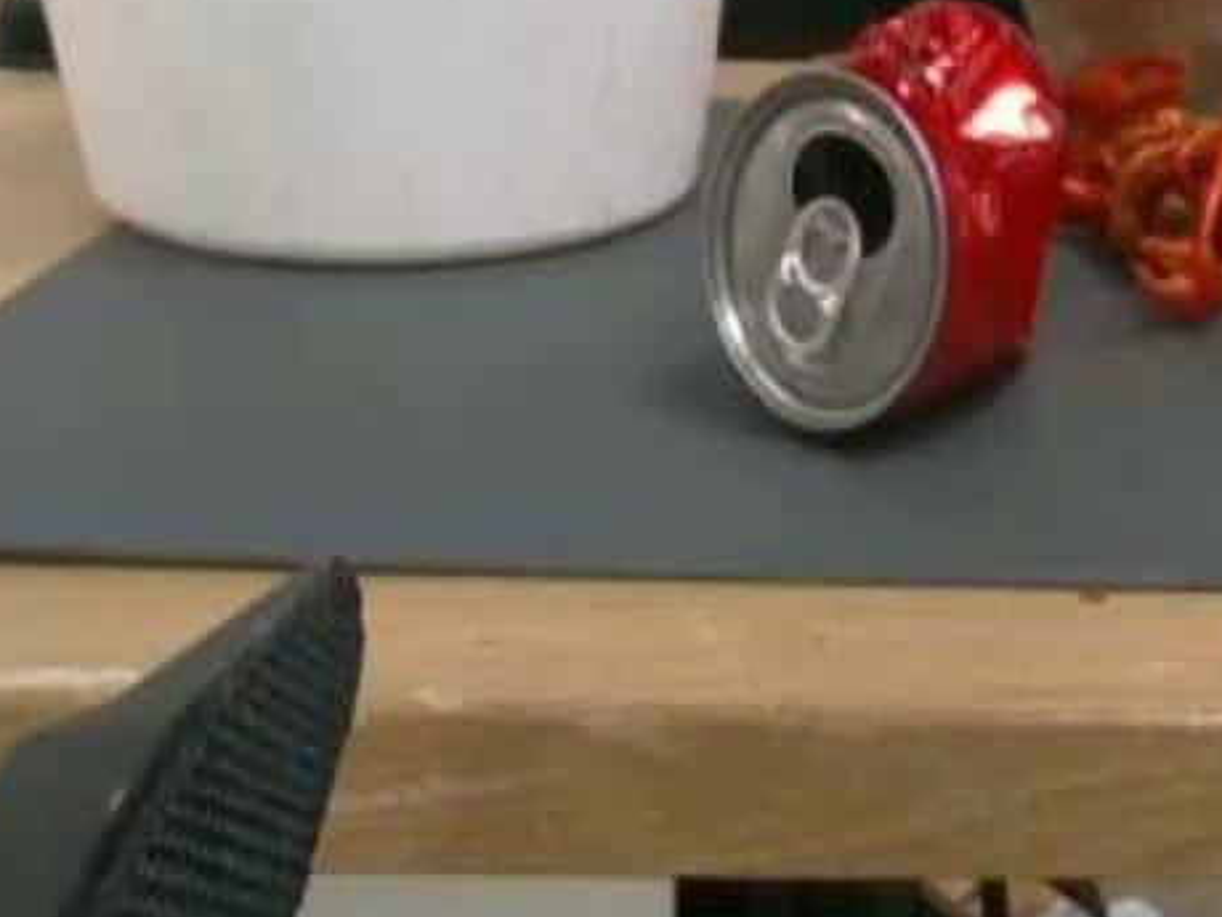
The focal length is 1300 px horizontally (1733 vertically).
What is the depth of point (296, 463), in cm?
23.9
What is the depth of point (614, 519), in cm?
22.8
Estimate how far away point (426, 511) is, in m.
0.228
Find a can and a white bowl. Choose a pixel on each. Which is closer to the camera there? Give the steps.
Can: pixel (883, 192), depth ≈ 24.9 cm
White bowl: pixel (370, 25), depth ≈ 31.6 cm
Compare the depths: 24.9 < 31.6
Closer to the camera: can
